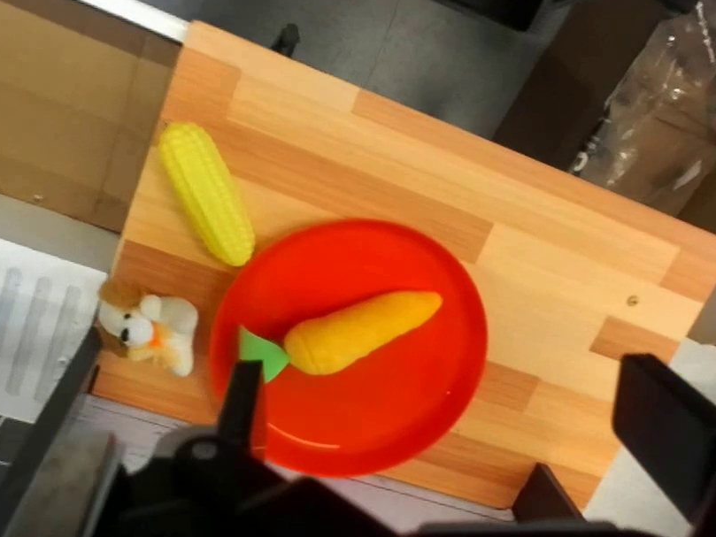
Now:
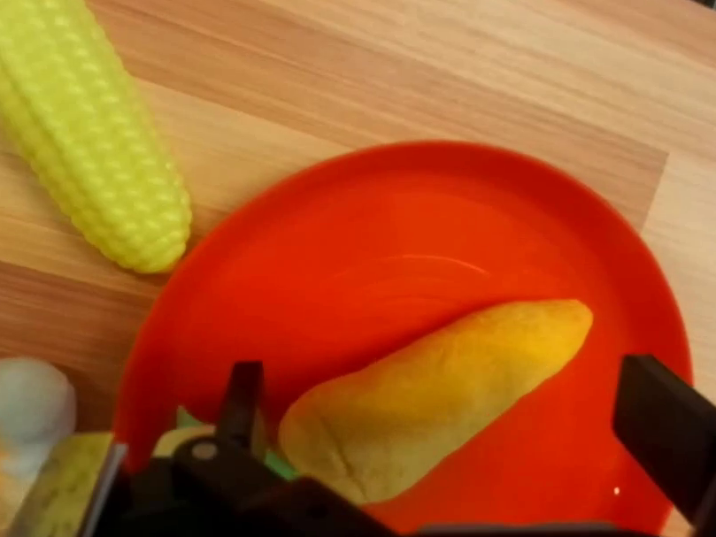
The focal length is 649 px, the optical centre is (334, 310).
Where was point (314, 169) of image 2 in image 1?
[312, 225]
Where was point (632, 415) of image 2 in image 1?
on the gripper
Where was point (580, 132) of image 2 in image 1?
[447, 210]
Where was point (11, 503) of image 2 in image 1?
[169, 357]
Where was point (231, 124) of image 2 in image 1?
[276, 198]
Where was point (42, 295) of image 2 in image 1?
[185, 268]
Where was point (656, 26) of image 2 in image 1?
[490, 162]
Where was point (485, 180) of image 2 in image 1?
[394, 233]
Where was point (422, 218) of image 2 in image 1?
[363, 247]
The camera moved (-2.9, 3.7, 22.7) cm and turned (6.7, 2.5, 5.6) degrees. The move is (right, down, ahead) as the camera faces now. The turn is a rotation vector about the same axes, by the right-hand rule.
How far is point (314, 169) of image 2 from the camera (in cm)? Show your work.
In image 1: (312, 225)
Lens distortion: small
Without the rotation = (312, 225) rotated by (-6.7, -2.5, -5.6) degrees = (279, 305)
Disparity in y = 305 - 169 = 136 px
Pixels from centre = 305 - 310 = -5 px
Depth = (focal length · move down - pixels from centre · move ahead) / disparity = (649 · 3.7 - (-5) · 22.7) / 136 = (2401.3 - (-113.5)) / 136 = 2514.8 / 136 = 18.5 cm
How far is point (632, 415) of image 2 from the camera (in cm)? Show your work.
In image 1: it moves with the camera, so can't triangulate
Estimated depth ≈ 15.5 cm
